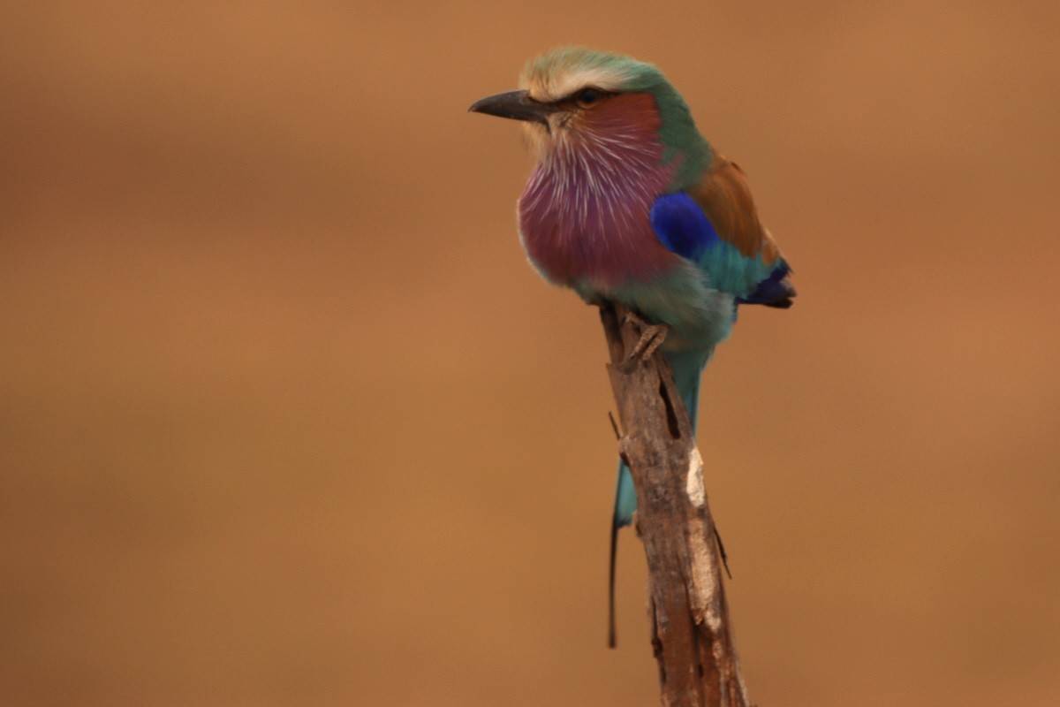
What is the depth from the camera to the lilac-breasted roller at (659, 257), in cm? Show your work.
Edge pixels: (473, 101), (701, 386)
Real size across the view: about 15.4 cm
Apparent size = sqrt((701 - 473)^2 + (386 - 101)^2) = 365 px
Focal length: about 16930 px
Depth = focal length * real size / apparent size = 16930 * 15.4 / 365 = 714.3 cm
